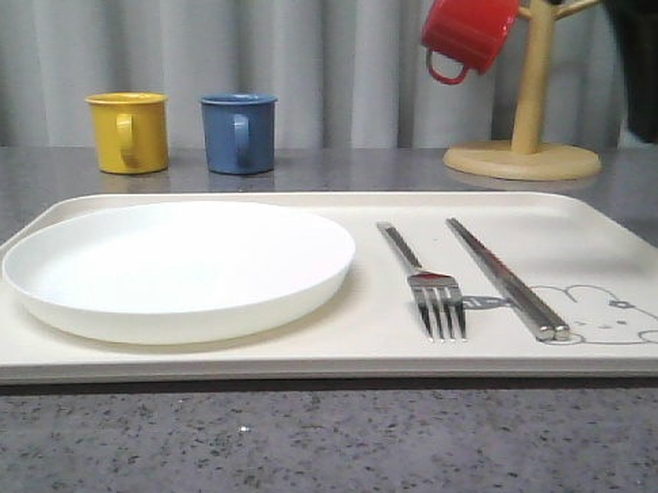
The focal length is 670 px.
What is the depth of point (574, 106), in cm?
77.3
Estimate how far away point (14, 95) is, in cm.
81.9
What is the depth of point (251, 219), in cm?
44.1
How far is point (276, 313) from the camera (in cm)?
29.8
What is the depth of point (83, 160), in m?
0.78
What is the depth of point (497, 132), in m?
0.82
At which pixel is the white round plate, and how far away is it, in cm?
(65, 270), 38.4 cm
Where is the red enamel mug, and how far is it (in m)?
(472, 33), 0.605 m
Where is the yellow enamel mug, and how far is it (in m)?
(129, 128), 0.606 m
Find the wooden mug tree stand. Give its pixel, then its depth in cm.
(523, 158), 66.2 cm
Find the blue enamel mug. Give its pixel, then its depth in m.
(239, 126), 0.602 m
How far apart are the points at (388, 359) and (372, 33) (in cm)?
56.8
